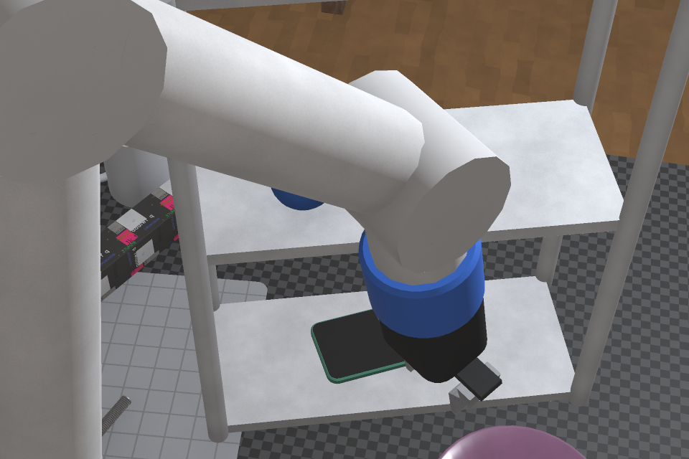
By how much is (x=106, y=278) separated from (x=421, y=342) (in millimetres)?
607

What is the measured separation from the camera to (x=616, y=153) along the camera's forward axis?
7.758 ft

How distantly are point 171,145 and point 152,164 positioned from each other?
84.8cm

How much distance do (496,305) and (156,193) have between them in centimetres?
40.3

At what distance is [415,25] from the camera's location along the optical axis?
2645mm

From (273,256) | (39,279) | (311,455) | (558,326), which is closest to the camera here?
(39,279)

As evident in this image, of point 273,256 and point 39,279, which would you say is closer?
point 39,279

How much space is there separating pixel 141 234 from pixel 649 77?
161.2 cm

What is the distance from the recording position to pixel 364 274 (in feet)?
2.19

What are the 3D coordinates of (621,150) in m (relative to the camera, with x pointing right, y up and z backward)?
(0.583, 0.167, -2.370)

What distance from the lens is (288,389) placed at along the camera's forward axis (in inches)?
45.07

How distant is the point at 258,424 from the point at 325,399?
7.2cm

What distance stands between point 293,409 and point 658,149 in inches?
17.96

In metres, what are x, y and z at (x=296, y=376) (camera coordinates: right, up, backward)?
(-0.049, -0.150, -1.155)

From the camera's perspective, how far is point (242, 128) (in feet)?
1.52

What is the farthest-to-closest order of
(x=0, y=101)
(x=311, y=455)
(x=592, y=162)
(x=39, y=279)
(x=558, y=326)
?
(x=558, y=326) → (x=311, y=455) → (x=592, y=162) → (x=39, y=279) → (x=0, y=101)

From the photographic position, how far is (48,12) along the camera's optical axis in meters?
0.35

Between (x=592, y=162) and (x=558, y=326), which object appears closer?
(x=592, y=162)

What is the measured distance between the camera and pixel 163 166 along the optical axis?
4.264 ft

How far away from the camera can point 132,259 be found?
4.074 ft

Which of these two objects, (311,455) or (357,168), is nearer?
(357,168)

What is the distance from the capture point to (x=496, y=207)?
0.61m

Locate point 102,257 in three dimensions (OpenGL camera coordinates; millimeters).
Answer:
(-262, -30, -1220)
